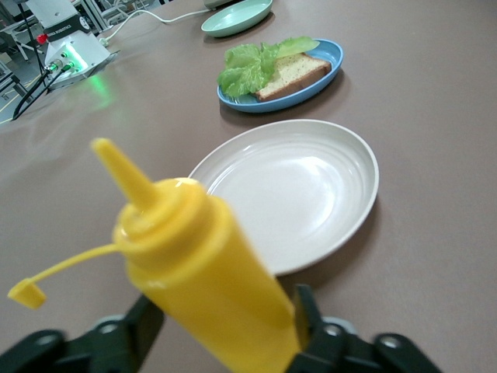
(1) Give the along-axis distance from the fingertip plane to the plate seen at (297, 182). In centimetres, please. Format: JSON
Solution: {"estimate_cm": 15}
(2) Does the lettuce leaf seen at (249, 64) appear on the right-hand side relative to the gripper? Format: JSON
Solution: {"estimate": true}
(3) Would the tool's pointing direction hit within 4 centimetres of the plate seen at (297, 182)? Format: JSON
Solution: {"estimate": false}
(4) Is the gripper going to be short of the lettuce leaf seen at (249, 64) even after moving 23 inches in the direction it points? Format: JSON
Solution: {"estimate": false}
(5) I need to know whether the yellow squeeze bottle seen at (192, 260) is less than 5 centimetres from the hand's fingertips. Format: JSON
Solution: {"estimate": false}
